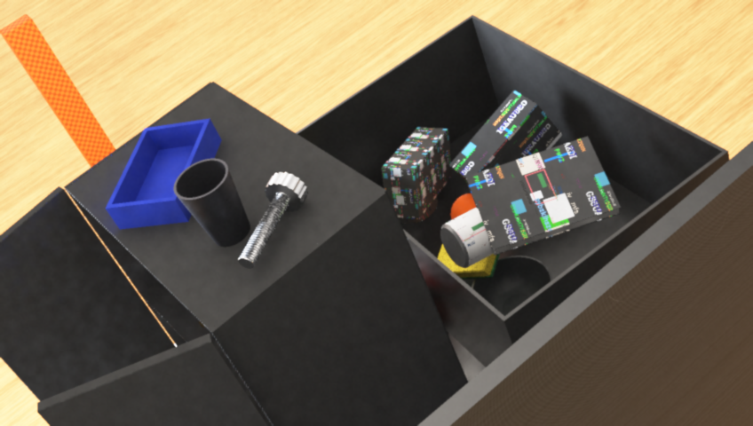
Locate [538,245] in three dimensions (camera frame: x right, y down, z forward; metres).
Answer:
(0.267, 0.053, 1.712)

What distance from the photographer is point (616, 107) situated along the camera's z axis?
5.267 feet

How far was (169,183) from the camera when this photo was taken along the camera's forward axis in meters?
1.357

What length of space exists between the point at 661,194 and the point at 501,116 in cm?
28.4

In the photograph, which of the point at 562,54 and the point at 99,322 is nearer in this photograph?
the point at 99,322

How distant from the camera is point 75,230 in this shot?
1.465 meters

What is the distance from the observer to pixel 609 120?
1.649m

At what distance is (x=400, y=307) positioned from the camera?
1.309 metres

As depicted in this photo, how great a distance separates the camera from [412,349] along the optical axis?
4.447ft

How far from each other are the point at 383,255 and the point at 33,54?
2211mm

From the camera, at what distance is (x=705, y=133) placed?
3008 mm

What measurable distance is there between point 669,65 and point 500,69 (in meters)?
1.567

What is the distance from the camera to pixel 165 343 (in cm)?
164.8

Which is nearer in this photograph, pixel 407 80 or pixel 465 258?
pixel 465 258

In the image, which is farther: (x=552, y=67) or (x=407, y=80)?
(x=407, y=80)

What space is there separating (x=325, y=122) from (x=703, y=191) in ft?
3.223

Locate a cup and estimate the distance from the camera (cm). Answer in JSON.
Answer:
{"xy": [215, 205], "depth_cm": 117.9}

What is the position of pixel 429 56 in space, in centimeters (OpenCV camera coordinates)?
(9.4, -27.9, 184.5)

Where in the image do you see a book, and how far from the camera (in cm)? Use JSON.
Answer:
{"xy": [542, 195], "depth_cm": 154.0}
